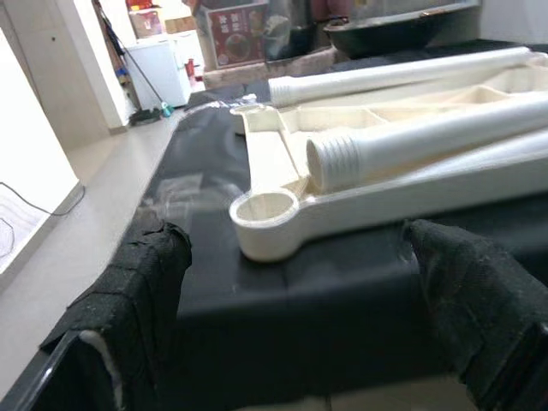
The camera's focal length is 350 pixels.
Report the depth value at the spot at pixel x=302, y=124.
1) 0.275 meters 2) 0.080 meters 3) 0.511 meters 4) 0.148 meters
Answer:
3
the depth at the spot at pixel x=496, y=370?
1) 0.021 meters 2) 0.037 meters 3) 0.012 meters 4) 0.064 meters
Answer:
4
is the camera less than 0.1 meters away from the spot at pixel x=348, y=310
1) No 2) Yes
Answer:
1
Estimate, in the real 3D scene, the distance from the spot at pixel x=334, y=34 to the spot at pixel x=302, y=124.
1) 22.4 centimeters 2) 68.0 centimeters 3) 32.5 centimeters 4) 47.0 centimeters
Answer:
2
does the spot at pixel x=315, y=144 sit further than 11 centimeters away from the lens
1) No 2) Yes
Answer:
2
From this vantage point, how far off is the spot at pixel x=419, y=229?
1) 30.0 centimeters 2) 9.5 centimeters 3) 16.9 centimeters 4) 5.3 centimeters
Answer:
2
